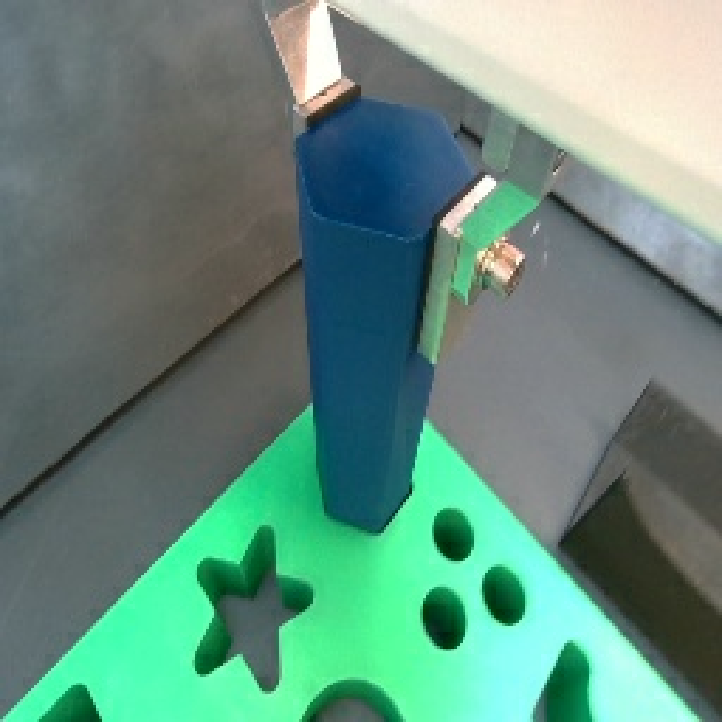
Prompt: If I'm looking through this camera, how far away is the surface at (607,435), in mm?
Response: Around 317 millimetres.

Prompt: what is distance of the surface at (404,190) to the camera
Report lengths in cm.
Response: It's 12.0 centimetres away.

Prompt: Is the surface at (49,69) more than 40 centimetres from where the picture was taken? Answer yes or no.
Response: No.

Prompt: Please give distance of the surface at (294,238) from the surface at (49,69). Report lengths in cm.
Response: Approximately 17.7 centimetres.

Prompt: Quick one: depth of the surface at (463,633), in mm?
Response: Approximately 210 millimetres.

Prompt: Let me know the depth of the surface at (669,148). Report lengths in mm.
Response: 65 millimetres.

